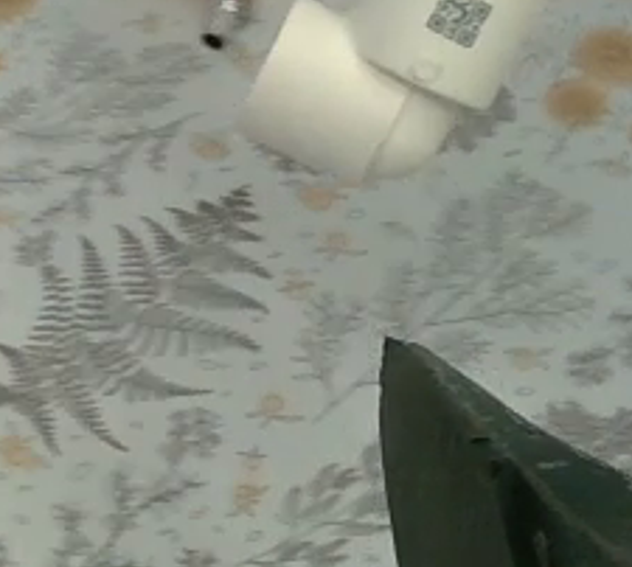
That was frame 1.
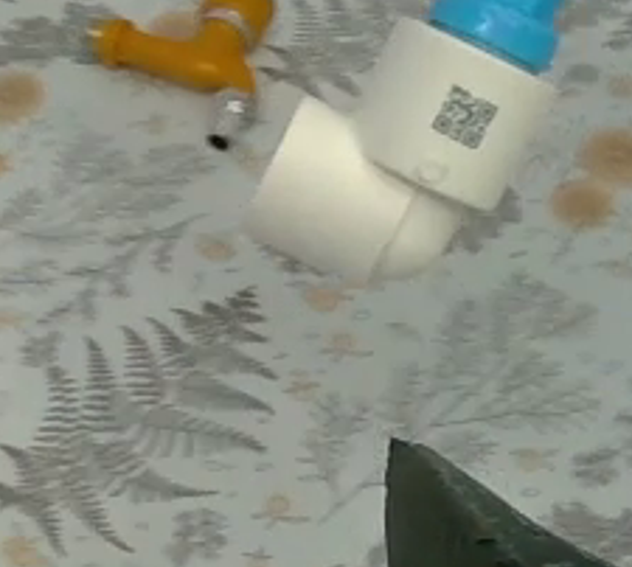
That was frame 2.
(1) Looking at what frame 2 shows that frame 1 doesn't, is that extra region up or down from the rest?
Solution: up
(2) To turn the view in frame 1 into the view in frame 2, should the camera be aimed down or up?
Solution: up
